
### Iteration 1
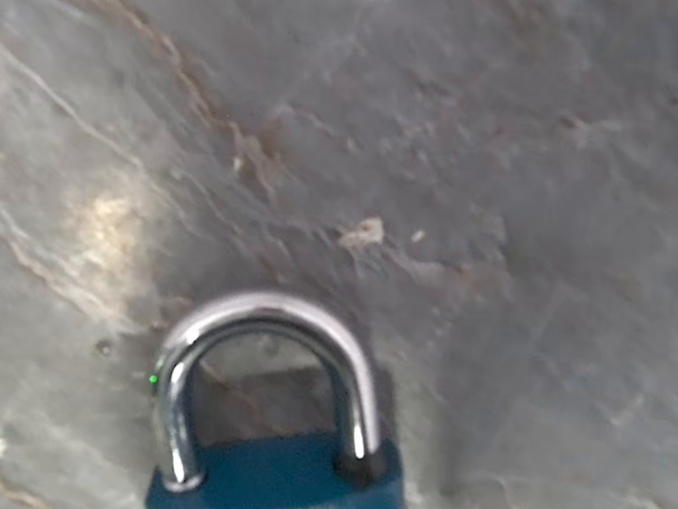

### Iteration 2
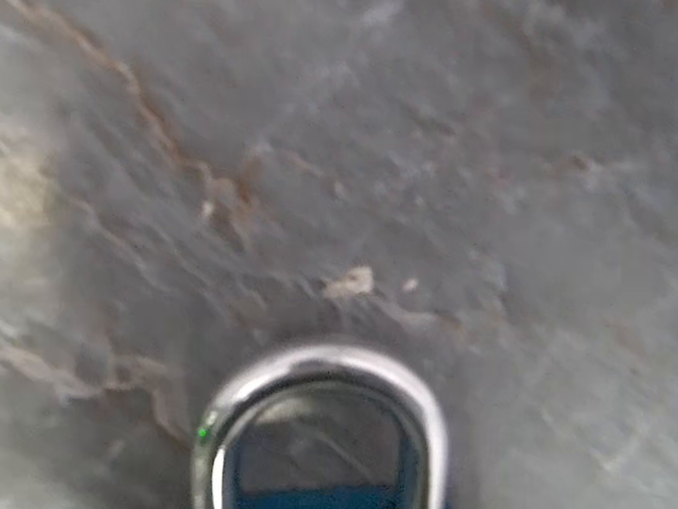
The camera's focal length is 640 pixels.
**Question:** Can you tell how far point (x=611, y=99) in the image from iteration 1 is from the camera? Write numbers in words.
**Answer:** Eight centimetres.

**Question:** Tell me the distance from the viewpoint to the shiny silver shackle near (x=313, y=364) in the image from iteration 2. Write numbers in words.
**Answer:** Eight centimetres.


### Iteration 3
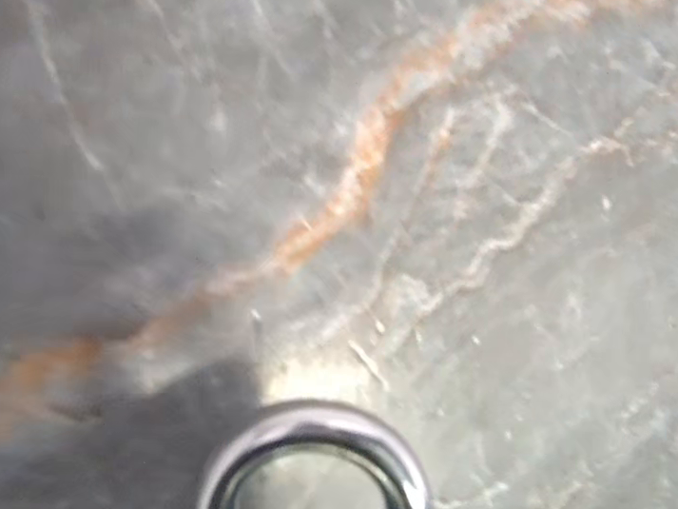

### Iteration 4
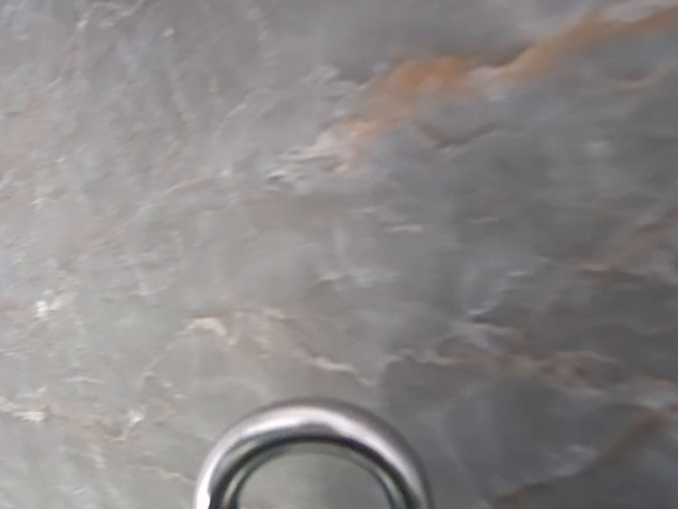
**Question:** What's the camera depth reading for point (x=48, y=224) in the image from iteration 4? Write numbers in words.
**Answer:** Seventeen centimetres.


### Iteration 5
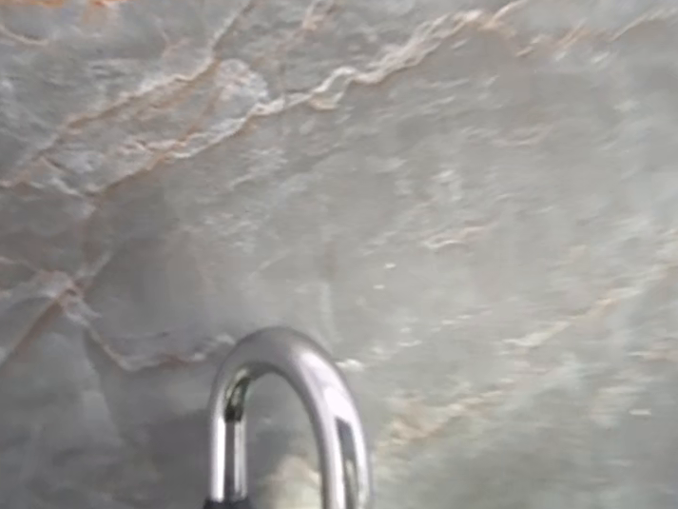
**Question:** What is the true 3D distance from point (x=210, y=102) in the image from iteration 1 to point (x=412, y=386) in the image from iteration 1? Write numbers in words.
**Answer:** Five centimetres.

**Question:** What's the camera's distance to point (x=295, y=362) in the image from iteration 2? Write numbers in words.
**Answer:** Eight centimetres.

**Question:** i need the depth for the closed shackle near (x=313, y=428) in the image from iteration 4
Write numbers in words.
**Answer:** Eight centimetres.

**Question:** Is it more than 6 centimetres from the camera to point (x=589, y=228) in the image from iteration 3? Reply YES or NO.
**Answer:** YES.

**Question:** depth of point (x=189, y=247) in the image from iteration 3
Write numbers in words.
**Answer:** Ten centimetres.

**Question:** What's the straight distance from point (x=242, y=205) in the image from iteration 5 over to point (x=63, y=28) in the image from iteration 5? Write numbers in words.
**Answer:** Four centimetres.

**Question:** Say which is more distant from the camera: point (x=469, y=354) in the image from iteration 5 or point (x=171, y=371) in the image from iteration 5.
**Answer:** Point (x=469, y=354) in the image from iteration 5.

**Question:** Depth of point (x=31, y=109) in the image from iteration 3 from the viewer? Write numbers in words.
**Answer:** Eight centimetres.

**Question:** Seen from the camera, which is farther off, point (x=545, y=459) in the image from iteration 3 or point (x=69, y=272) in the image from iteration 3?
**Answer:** Point (x=545, y=459) in the image from iteration 3.

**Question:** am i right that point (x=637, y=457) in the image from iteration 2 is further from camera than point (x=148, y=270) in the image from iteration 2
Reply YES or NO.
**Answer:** YES.

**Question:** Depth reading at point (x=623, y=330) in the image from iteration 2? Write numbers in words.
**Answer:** Nine centimetres.

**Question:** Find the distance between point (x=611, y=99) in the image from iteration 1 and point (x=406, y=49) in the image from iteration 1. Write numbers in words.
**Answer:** Three centimetres.

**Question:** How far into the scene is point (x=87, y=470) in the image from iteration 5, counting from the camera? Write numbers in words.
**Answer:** Eleven centimetres.

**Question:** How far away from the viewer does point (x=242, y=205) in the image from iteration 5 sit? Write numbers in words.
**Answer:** Twelve centimetres.

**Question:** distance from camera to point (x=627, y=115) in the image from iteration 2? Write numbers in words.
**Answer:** Seven centimetres.

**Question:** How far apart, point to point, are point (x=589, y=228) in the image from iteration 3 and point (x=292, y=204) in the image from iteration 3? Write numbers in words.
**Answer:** Eight centimetres.

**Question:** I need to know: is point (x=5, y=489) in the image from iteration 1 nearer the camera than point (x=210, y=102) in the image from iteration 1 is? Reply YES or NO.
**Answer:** NO.

